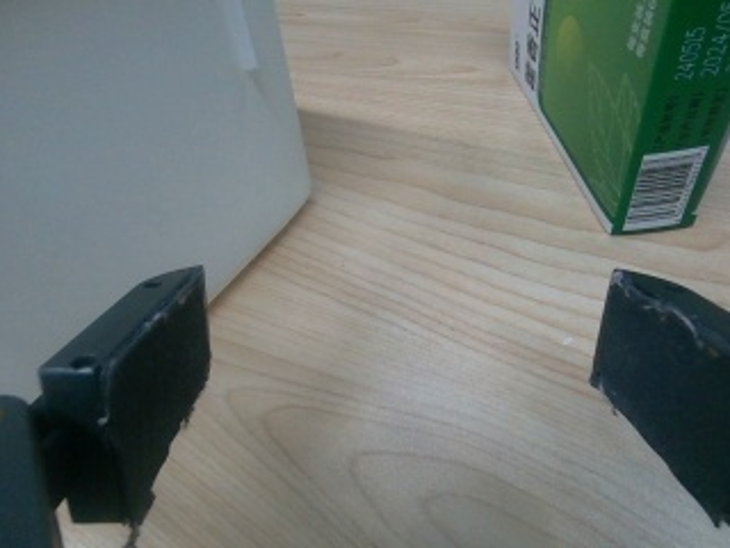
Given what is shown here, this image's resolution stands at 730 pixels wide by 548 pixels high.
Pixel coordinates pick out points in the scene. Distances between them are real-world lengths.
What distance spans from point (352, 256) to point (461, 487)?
91 millimetres

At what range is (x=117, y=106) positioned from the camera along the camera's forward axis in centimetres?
11.5

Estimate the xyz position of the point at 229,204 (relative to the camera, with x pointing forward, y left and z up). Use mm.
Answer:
(161, 44, 23)

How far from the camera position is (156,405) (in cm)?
7.3

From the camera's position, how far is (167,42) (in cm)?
12.2

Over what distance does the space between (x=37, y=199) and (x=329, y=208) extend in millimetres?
117

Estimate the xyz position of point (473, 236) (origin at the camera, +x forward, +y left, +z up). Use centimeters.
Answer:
(18.5, -4.0, 1.4)

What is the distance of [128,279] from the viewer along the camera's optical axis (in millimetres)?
135

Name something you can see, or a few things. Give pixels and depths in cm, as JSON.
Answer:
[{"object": "green box", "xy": [644, 103], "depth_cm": 14.0}]

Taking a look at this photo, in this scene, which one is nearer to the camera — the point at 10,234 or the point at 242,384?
the point at 10,234

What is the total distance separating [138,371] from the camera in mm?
68

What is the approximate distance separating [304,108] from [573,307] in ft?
0.60

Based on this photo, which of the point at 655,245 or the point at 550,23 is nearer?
the point at 655,245

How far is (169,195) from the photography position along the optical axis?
0.14 meters

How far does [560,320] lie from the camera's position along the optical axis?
154 millimetres

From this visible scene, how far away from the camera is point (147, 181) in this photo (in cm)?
13.0

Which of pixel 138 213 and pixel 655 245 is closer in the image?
pixel 138 213

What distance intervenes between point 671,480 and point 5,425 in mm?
134
